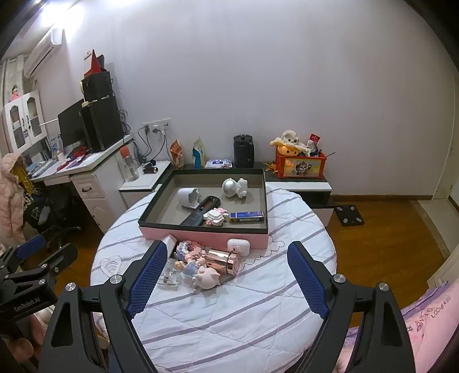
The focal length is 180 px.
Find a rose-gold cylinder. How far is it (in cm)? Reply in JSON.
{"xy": [221, 260], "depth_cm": 29.4}
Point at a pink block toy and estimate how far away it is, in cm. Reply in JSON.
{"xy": [214, 217], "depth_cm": 38.9}
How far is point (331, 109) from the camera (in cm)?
100.3
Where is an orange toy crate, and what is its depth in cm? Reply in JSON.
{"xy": [299, 165], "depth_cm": 105.7}
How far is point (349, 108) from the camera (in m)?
0.965
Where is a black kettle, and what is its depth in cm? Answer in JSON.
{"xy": [243, 151], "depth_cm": 113.5}
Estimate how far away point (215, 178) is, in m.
0.528
